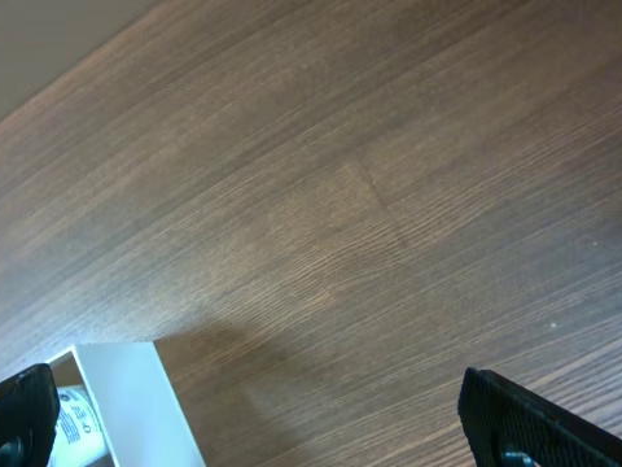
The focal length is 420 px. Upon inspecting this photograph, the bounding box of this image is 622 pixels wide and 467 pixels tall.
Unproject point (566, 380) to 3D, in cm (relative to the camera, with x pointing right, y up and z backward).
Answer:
(17.8, -10.3, -31.2)

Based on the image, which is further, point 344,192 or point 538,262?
point 344,192

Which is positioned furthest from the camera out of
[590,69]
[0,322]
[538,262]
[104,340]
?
[0,322]

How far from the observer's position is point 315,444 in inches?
13.00

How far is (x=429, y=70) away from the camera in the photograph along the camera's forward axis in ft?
1.250

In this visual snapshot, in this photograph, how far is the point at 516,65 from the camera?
1.207 feet

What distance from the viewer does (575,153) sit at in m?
0.344

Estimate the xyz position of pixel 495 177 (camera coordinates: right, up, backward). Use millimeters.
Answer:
(146, 45, -351)

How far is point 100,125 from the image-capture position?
0.436 metres

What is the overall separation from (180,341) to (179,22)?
33.8 cm

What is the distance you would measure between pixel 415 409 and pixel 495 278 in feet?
0.382

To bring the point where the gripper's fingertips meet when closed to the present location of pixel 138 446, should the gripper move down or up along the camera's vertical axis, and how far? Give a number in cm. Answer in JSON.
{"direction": "down", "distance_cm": 11.1}

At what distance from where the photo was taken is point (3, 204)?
438mm

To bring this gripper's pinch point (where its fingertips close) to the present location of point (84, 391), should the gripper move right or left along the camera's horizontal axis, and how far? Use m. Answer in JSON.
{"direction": "left", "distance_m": 0.149}

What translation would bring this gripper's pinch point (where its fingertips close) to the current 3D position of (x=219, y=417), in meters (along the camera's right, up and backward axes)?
(-0.068, -0.120, -0.253)

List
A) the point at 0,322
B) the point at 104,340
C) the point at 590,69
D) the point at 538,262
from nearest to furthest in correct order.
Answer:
the point at 538,262, the point at 590,69, the point at 104,340, the point at 0,322

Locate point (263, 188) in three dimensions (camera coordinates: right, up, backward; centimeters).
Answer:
(-4.4, 4.1, -38.5)

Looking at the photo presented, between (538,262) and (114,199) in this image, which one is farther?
(114,199)

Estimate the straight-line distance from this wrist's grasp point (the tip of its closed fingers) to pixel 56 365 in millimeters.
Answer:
261

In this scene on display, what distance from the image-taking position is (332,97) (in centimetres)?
39.3

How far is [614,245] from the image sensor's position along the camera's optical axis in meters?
0.326

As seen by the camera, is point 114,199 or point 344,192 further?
point 114,199

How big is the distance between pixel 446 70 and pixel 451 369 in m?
0.249

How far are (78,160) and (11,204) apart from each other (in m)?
0.096

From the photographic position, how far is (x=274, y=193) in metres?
0.382

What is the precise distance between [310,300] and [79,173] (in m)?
0.284

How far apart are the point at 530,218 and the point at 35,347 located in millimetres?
463
